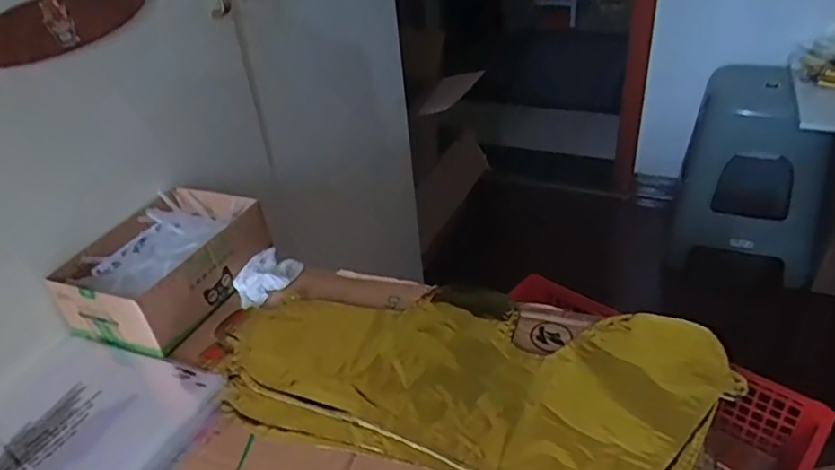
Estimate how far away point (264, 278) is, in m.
0.628
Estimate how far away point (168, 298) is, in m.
0.603
